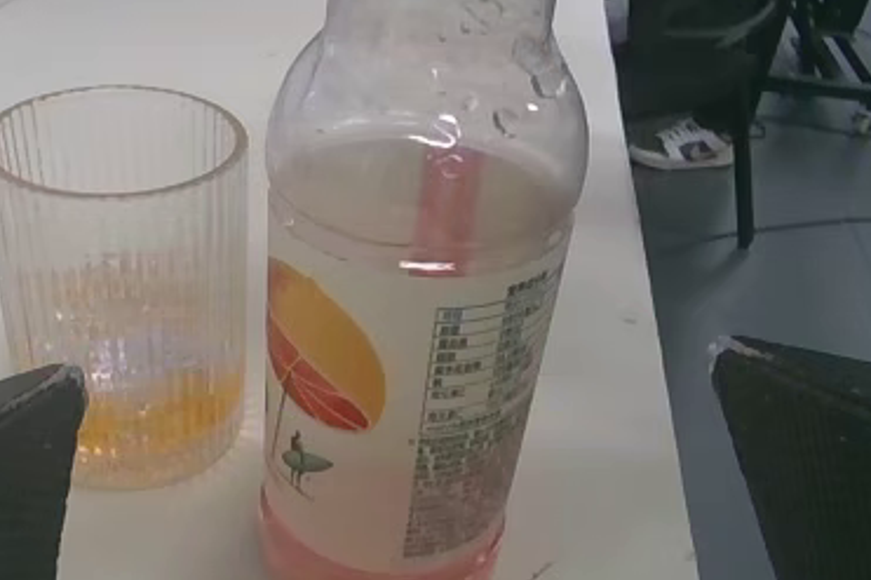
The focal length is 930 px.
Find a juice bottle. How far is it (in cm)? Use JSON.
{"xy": [426, 135], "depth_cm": 16.7}
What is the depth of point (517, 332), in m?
0.185
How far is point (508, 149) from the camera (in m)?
0.168
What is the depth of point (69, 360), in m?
0.244
